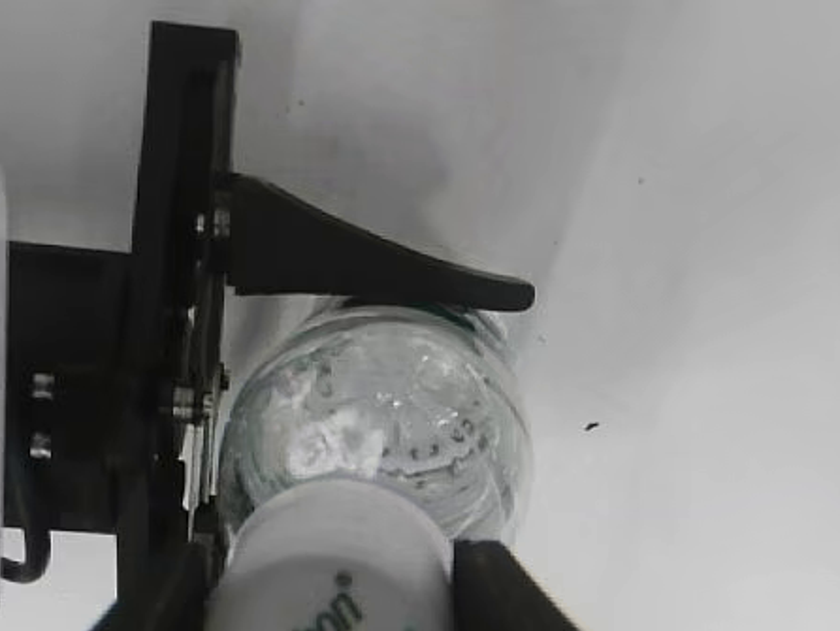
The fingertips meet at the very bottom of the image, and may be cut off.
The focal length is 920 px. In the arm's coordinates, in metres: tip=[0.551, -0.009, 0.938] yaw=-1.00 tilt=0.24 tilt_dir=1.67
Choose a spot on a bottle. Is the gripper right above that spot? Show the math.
Bottle: at (377, 447)
Where the gripper would land: (332, 610)
Error right in the picture ≈ -0.001 m
Error up in the picture ≈ 0.006 m
Picture right, in the arm's axes = (cos(yaw), sin(yaw)) = (cos(-1.00), sin(-1.00)) = (0.540, -0.841)
Picture up, in the arm's axes = (-sin(yaw), cos(yaw)) = (0.841, 0.540)
Move = error right * picture right + error up * picture up = -0.001 * (0.540, -0.841) + 0.006 * (0.841, 0.540) = (0.005, 0.004) m
New position = tip + move = (0.551, -0.009) + (0.005, 0.004) = (0.556, -0.005) m
Distance to move = sqrt(0.005^2 + 0.004^2) = 0.006 m
Lined up (within 0.02 m)? 0.006 < 0.02, so yes
